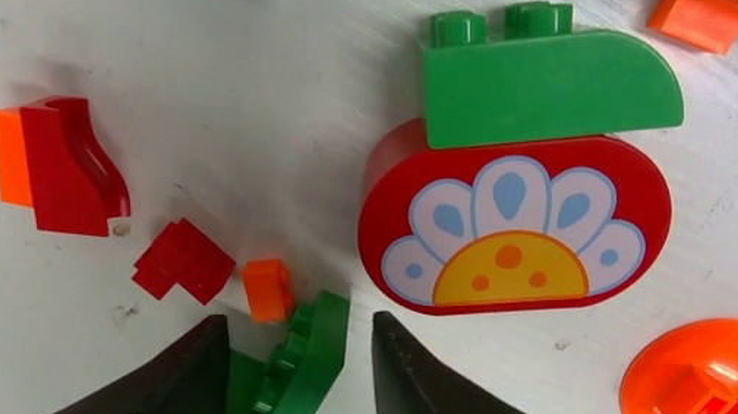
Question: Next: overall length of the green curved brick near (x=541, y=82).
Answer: 4.3 cm

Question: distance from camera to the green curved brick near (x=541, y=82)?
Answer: 10.7 cm

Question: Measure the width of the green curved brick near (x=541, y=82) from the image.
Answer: 2.5 cm

